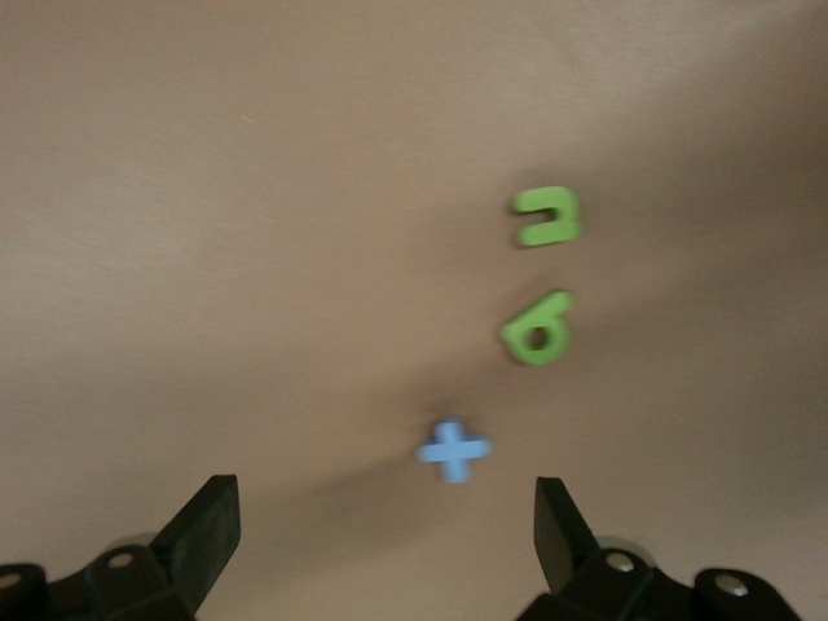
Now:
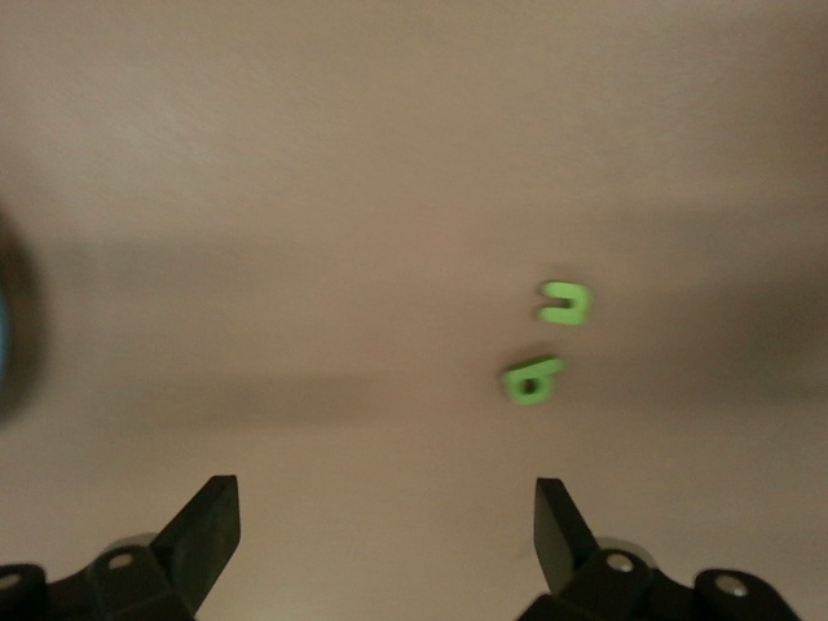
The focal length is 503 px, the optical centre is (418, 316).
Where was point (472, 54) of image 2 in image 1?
out of view
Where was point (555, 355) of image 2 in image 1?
[557, 287]
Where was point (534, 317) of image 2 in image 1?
[517, 245]
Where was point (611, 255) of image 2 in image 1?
[585, 139]
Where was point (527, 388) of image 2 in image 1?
[537, 341]
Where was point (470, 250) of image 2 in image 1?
[409, 185]
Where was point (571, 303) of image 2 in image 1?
[555, 213]
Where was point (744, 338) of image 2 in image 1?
[784, 193]
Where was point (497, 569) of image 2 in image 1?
hidden
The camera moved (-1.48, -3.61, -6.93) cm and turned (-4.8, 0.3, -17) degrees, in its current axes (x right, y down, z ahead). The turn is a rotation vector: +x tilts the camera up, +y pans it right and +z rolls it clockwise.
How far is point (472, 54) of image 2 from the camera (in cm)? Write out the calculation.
In image 1: out of view, so can't triangulate
Depth ≈ 25.5 cm
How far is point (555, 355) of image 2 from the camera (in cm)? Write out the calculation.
In image 1: (557, 287)
Lens distortion: small
Corrected for the turn = (557, 287) rotated by (4.8, -0.3, 17) degrees = (564, 287)
Shift in y = 287 − 355 = -68 px
Pixels from centre = 287 − 316 = -29 px
Depth = (focal length × move down − pixels from centre × move ahead) / shift = (503 × (-3.61) − (-29) × (-6.93)) / (-68) = (-1815.83 − 200.97) / (-68) = -2016.8 / (-68) = 29.7 cm
